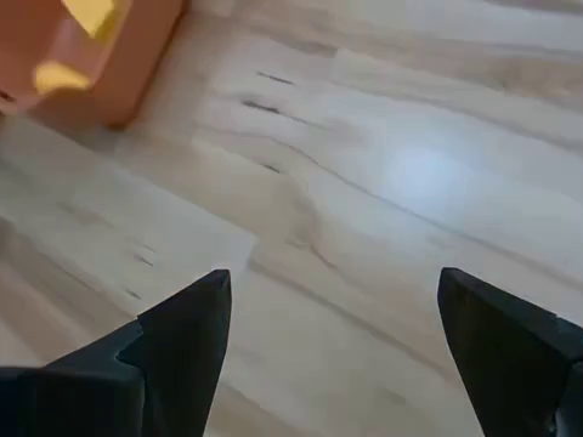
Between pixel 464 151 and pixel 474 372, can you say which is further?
pixel 464 151

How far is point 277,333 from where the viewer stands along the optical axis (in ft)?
0.796

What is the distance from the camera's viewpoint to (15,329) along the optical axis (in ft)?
1.107

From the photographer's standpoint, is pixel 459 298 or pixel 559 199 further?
pixel 559 199

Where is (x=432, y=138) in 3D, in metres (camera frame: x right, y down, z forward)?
(0.078, -0.044, 0.217)

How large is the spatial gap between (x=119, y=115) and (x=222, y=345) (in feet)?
0.809

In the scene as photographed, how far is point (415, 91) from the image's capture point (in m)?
0.223

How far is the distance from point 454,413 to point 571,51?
0.631 ft

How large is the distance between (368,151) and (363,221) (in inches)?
1.63

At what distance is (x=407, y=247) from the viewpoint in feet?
0.712

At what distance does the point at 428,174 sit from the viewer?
8.53 inches

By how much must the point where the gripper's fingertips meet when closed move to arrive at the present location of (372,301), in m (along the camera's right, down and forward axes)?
(0.034, 0.028, 0.113)

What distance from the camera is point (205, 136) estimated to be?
27.8 cm

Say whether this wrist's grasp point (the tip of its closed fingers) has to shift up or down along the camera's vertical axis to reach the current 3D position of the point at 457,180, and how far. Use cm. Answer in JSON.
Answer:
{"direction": "up", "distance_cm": 4.0}

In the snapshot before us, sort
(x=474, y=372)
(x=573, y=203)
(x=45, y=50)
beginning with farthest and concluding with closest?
(x=45, y=50) > (x=573, y=203) > (x=474, y=372)

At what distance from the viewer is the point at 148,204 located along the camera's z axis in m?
0.292

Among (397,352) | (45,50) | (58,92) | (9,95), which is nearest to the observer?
(397,352)

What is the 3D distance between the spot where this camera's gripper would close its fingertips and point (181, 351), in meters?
0.049

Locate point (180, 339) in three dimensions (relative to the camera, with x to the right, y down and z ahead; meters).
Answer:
(-0.020, 0.022, 0.071)

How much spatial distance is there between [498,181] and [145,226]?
0.235 metres

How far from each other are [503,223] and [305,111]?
13.2cm

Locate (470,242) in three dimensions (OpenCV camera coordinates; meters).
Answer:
(0.094, 0.012, 0.205)

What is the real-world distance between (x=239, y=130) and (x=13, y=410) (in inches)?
9.60

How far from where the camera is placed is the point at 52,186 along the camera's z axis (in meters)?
0.336

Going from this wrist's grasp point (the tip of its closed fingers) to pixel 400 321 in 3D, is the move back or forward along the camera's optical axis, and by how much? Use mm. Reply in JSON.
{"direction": "forward", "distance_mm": 106}

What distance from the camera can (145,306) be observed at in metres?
0.285

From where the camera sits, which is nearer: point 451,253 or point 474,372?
point 474,372
